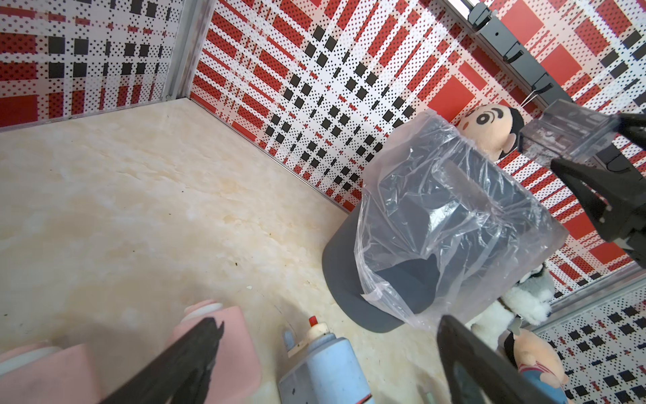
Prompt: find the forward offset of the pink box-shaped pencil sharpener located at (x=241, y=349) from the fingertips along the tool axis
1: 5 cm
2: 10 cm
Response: 1

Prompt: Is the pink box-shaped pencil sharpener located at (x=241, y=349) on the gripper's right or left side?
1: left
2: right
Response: 1

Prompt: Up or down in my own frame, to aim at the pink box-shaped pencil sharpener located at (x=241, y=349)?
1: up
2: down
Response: 2

